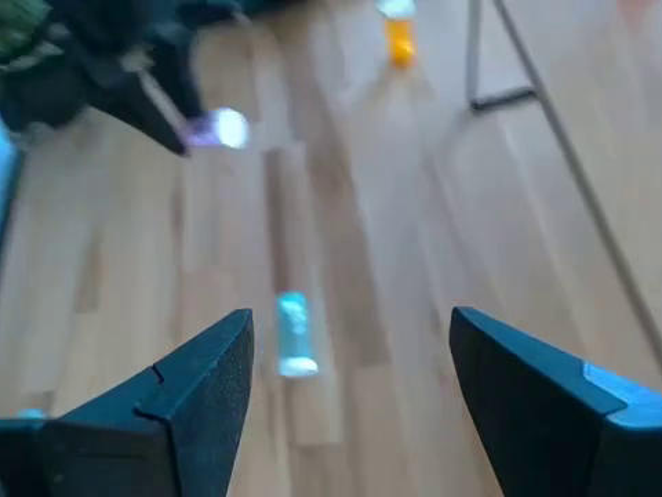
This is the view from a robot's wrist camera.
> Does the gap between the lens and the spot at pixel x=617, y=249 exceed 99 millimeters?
yes
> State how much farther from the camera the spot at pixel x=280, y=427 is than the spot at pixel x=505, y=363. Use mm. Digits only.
256
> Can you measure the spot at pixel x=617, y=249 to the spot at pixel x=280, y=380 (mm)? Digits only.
251
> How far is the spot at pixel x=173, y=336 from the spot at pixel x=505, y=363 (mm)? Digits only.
359
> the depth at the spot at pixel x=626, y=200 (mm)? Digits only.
198
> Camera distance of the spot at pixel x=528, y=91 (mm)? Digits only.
405
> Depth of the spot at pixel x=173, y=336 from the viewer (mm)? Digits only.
393
